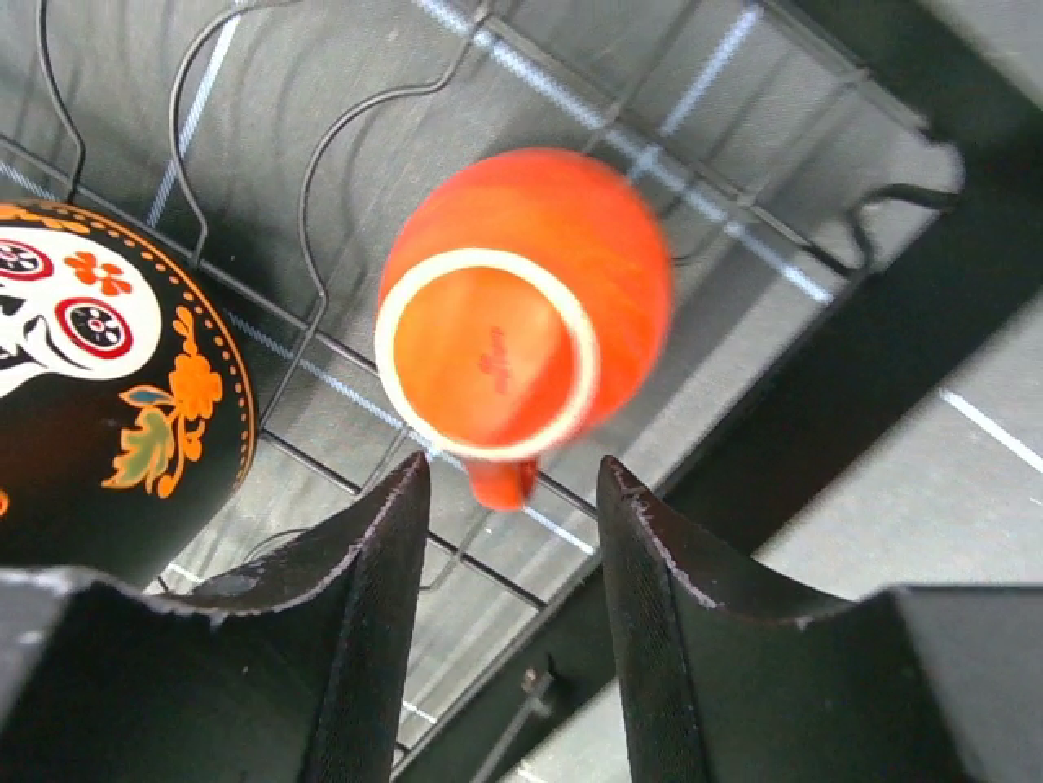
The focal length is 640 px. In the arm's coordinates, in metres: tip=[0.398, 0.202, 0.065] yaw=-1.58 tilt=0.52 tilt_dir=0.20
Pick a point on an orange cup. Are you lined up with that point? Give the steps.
Orange cup: at (491, 343)
Spot straight below the gripper: (533, 392)
Error right in the image ~ 0.002 m
Error up in the image ~ 0.041 m
Image right, in the arm's axes = (cos(yaw), sin(yaw)) = (cos(-1.58), sin(-1.58)) = (-0.009, -1.000)
Image up, in the arm's axes = (-sin(yaw), cos(yaw)) = (1.000, -0.009)
Move = error right * image right + error up * image up = 0.002 * (-0.009, -1.000) + 0.041 * (1.000, -0.009) = (0.041, -0.002) m
New position = tip + move = (0.398, 0.202) + (0.041, -0.002) = (0.439, 0.200) m
Distance to move = sqrt(0.041**2 + (-0.002)**2) = 0.041 m
Lined up (within 0.02 m)? 0.041 >= 0.02, so no
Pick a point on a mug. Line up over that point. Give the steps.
Mug: at (98, 393)
Spot straight below the gripper: (533, 392)
Error right in the image ~ -0.079 m
Error up in the image ~ 0.024 m
Image right, in the arm's axes = (cos(yaw), sin(yaw)) = (cos(-1.58), sin(-1.58)) = (-0.009, -1.000)
Image up, in the arm's axes = (-sin(yaw), cos(yaw)) = (1.000, -0.009)
Move = error right * image right + error up * image up = -0.079 * (-0.009, -1.000) + 0.024 * (1.000, -0.009) = (0.025, 0.079) m
New position = tip + move = (0.398, 0.202) + (0.025, 0.079) = (0.423, 0.281) m
Distance to move = sqrt(0.025**2 + 0.079**2) = 0.083 m
Lined up to begin with (within 0.02 m)? 0.083 >= 0.02, so no
